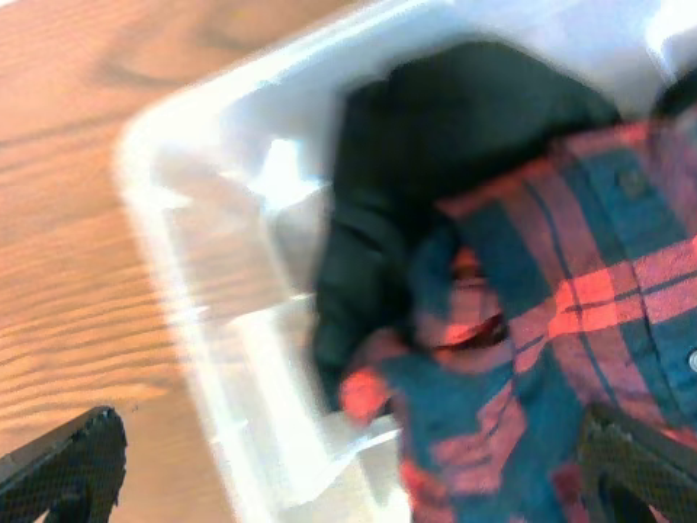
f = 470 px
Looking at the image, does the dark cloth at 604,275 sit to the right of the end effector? Yep
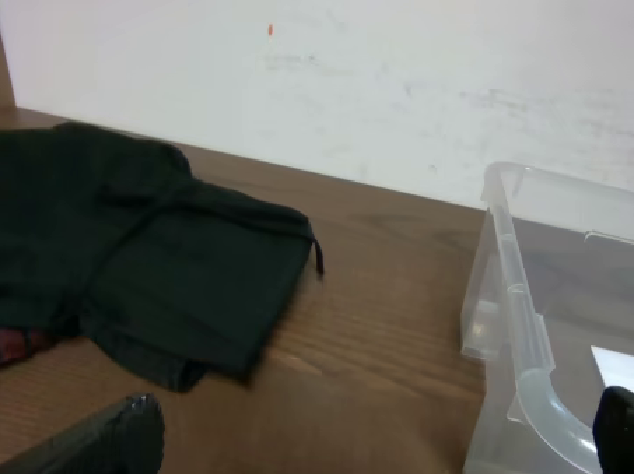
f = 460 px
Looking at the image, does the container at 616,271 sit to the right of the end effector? Yep
